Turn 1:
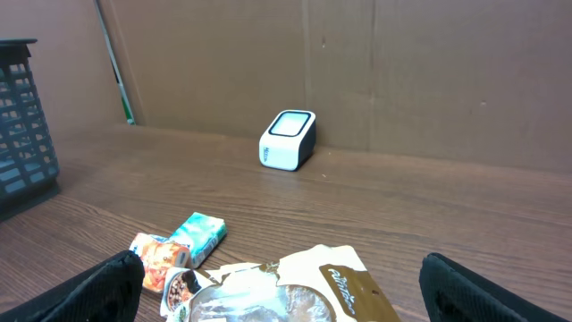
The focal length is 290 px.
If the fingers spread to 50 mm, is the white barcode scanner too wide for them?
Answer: Yep
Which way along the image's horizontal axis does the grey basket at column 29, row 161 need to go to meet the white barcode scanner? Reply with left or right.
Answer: right
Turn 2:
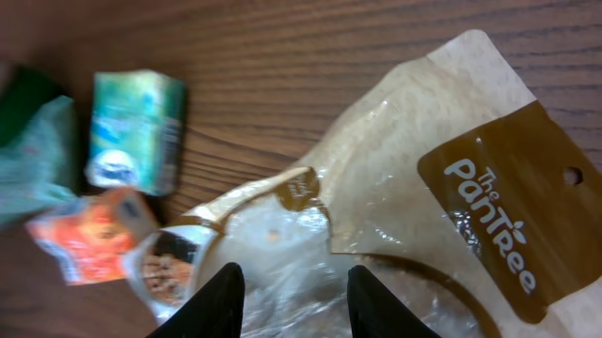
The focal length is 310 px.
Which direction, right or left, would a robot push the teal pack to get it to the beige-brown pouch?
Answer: right
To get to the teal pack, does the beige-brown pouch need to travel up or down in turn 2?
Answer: up
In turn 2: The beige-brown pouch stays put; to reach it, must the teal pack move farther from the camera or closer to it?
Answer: closer
